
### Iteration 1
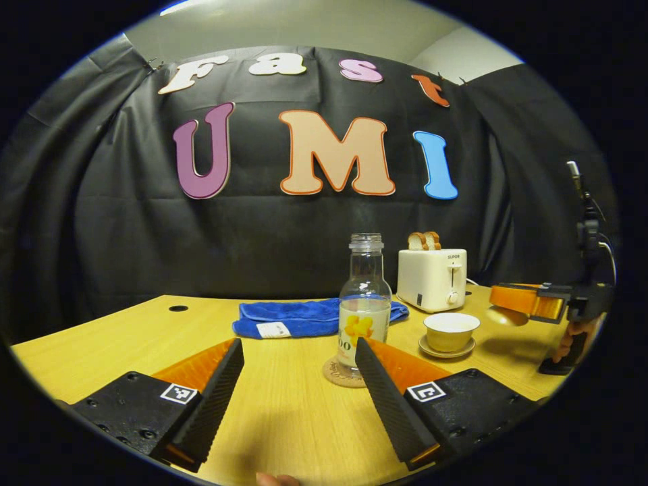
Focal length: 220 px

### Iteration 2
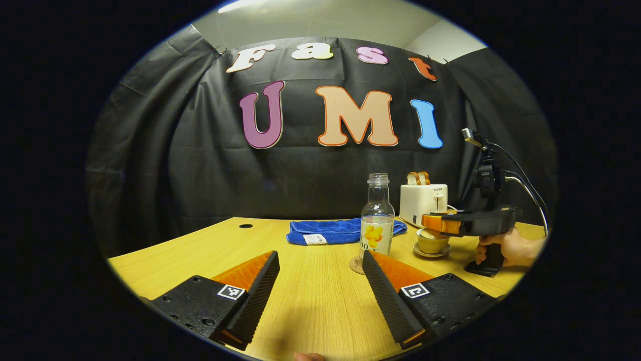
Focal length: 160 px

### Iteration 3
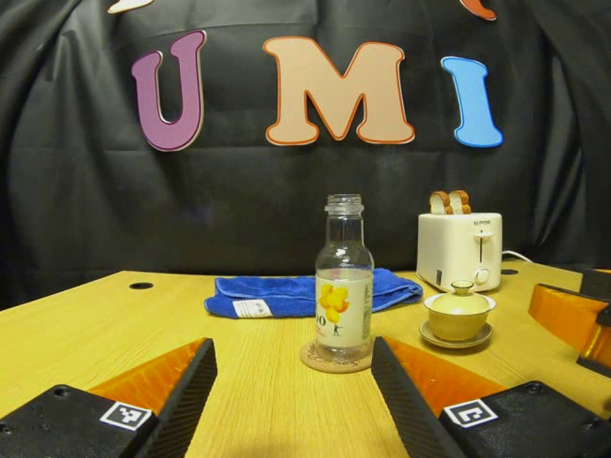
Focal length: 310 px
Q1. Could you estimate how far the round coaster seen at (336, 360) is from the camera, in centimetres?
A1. 28.5 centimetres

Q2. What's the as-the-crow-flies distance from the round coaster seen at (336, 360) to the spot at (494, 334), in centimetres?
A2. 21.0 centimetres

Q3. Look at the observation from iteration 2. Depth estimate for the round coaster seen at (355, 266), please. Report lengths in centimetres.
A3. 26.5 centimetres

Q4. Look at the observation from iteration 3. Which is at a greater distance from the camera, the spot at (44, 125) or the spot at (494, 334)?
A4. the spot at (44, 125)

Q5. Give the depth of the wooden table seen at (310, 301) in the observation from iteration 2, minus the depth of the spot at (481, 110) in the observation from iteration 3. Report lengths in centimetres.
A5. -46.6 centimetres

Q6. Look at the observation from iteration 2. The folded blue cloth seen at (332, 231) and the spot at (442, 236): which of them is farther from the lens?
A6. the folded blue cloth seen at (332, 231)

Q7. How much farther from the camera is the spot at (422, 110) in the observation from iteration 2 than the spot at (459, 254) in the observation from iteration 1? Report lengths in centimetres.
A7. 17.7 centimetres

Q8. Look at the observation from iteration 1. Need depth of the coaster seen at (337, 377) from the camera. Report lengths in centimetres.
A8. 21.9 centimetres

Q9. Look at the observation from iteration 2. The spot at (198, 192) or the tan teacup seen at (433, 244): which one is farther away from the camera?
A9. the spot at (198, 192)

